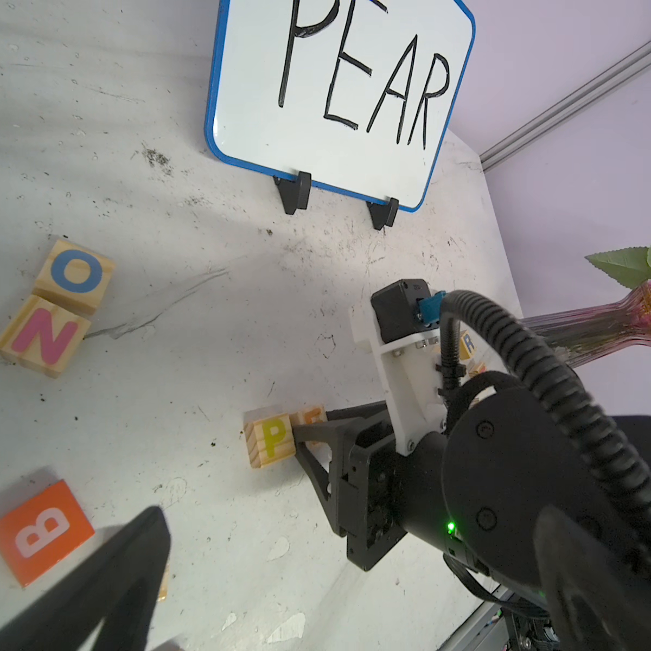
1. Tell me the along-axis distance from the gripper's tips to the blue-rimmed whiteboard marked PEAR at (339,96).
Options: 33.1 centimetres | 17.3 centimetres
33.1 centimetres
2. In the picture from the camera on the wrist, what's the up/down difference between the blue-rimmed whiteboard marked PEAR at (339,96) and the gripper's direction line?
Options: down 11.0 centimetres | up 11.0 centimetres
up 11.0 centimetres
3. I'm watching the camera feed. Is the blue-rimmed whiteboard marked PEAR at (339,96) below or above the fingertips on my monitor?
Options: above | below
above
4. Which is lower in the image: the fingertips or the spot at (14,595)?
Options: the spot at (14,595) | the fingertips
the spot at (14,595)
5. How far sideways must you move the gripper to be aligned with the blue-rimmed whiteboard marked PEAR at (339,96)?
left 1.6 centimetres
